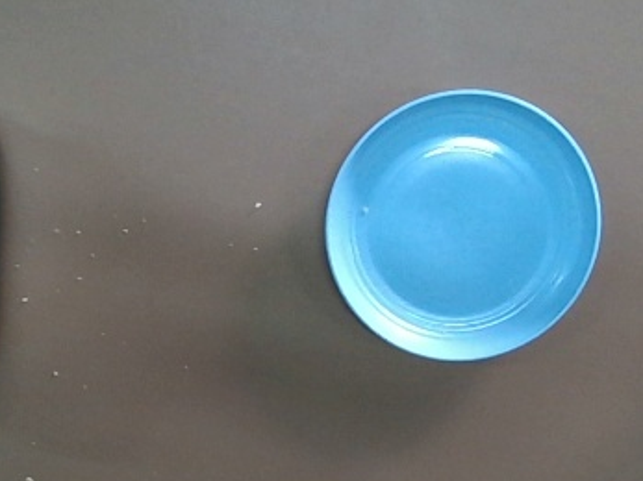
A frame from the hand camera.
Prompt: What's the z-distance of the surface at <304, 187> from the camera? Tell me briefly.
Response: 54.4 centimeters or so.

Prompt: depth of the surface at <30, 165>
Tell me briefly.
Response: It's 54.4 centimeters away.

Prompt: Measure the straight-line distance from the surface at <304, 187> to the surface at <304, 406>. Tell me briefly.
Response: I get 17.6 centimeters.

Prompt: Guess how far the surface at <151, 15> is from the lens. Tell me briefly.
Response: Close to 52.5 centimeters.

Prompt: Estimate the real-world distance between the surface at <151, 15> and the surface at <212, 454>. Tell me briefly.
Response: Somewhere around 34.4 centimeters.

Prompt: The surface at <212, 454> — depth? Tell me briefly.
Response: Roughly 58.3 centimeters from the viewpoint.

